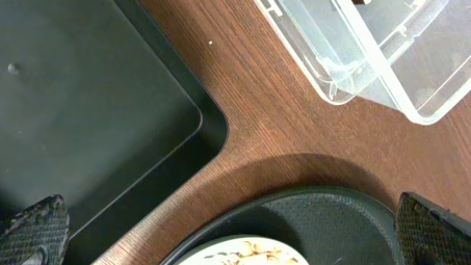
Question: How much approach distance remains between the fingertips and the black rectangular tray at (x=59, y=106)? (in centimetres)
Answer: 14.7 centimetres.

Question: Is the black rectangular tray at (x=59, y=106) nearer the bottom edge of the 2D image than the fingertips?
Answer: No.

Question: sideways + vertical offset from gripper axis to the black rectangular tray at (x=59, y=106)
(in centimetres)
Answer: Go 12.9 centimetres left and 4.5 centimetres down.

